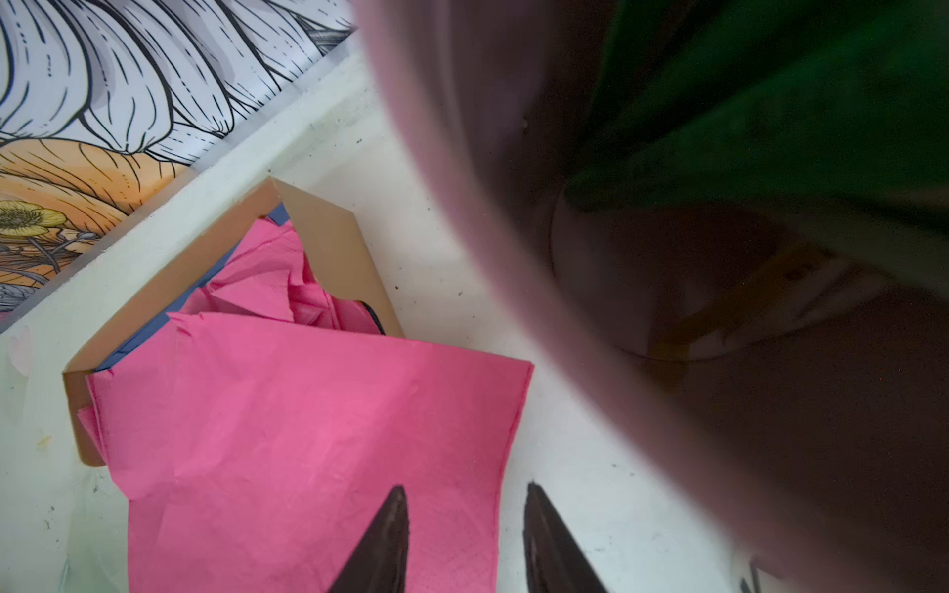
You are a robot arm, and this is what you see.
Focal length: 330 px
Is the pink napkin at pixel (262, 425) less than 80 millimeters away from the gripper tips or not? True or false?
false
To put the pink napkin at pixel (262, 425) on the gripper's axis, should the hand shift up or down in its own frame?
down
